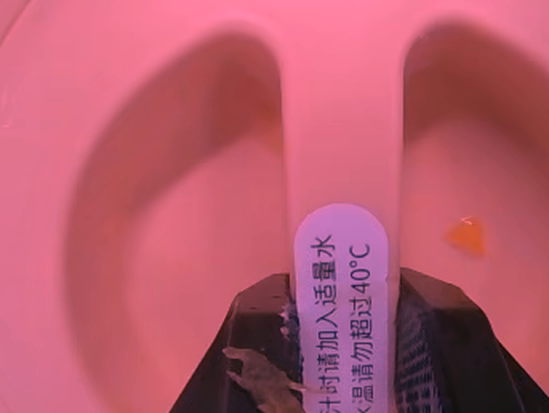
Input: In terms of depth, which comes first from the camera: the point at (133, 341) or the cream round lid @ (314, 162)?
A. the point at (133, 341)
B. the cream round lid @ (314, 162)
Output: B.
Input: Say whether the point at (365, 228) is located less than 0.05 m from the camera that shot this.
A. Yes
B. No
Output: B.
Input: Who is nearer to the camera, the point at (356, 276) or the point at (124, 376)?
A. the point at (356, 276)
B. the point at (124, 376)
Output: A.
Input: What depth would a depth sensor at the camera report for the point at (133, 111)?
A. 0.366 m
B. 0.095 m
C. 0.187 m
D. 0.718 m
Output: B.
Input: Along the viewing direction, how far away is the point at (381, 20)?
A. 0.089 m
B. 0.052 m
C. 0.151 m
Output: A.
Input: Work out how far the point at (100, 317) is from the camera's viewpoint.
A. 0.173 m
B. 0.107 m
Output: B.
